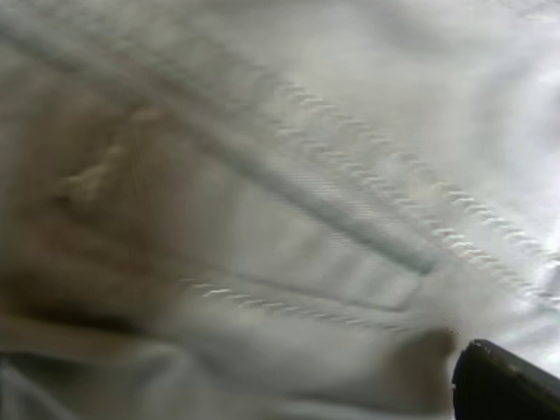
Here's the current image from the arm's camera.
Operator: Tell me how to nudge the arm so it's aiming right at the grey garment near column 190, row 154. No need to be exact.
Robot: Left by 1 centimetre, then up by 3 centimetres
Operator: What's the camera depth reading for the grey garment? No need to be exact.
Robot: 11 centimetres
